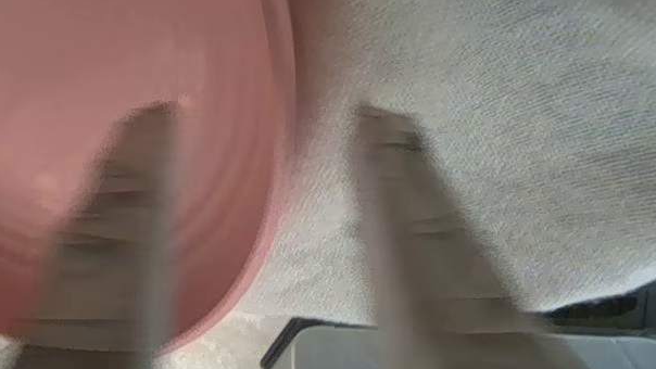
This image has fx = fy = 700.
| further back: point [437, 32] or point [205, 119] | point [205, 119] |
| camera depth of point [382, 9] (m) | 0.137 |
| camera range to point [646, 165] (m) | 0.143 |
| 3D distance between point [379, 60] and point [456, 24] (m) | 0.017 |
